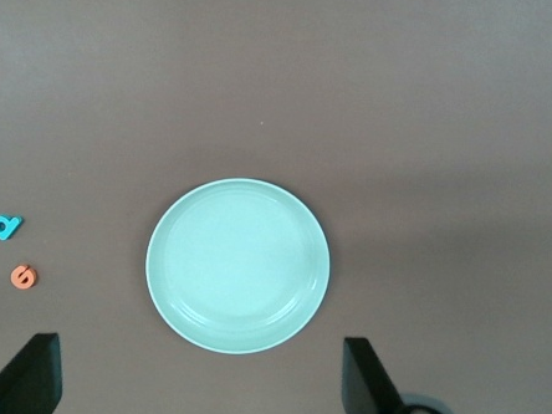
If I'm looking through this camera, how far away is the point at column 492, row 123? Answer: 533 millimetres
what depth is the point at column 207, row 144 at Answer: 512 millimetres
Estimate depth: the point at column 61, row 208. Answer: 514 millimetres
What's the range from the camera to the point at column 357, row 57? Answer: 503 millimetres
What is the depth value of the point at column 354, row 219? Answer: 545 millimetres
